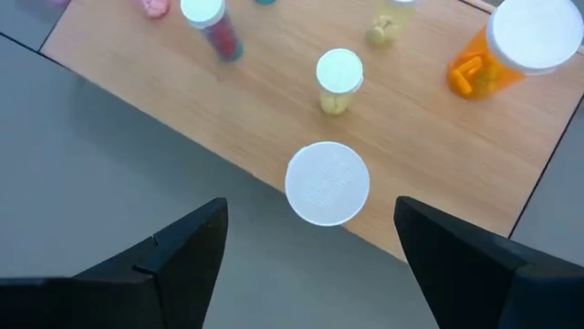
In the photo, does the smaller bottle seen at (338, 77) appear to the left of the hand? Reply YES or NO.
NO.

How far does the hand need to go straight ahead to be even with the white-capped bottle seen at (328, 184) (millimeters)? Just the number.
46

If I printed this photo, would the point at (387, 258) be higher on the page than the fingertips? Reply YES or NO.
NO.

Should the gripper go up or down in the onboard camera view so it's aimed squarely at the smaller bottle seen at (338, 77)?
up

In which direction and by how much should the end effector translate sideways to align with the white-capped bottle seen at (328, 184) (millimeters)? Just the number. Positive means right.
+10

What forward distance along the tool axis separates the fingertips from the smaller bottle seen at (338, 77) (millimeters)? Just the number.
77

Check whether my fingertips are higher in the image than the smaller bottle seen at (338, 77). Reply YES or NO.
NO.

